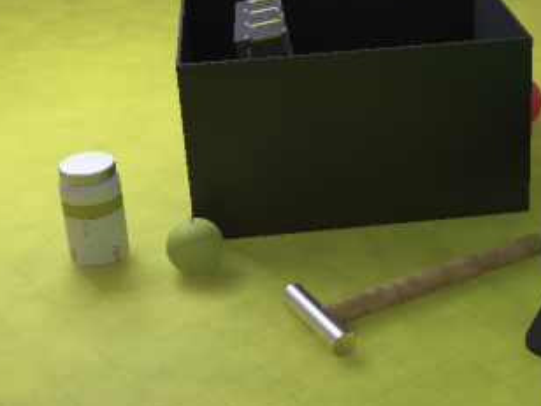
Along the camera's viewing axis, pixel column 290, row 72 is 1.27 m out.
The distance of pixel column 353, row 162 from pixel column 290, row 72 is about 0.13 m.
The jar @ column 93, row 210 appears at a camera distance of 1.28 m.
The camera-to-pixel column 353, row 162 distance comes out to 1.32 m.
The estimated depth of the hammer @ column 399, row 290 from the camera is 1.18 m.
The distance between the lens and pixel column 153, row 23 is 2.13 m.
